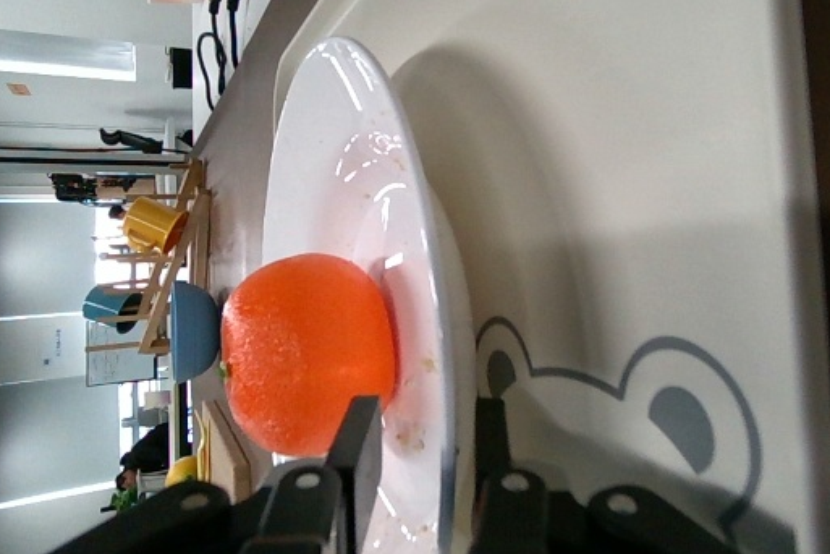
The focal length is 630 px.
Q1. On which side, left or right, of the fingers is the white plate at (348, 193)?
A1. Left, I think.

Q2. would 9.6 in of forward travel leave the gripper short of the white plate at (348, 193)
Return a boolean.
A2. False

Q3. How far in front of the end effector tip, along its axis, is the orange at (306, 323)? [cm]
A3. Around 4.8 cm forward.

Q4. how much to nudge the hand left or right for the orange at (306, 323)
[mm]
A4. 43 mm left to line up with the orange at (306, 323).

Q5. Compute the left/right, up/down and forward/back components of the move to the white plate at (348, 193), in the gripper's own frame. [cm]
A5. The TCP reaches the white plate at (348, 193) after a tool-frame translation of 3.8 cm left, 5.5 cm up and 10.2 cm forward.

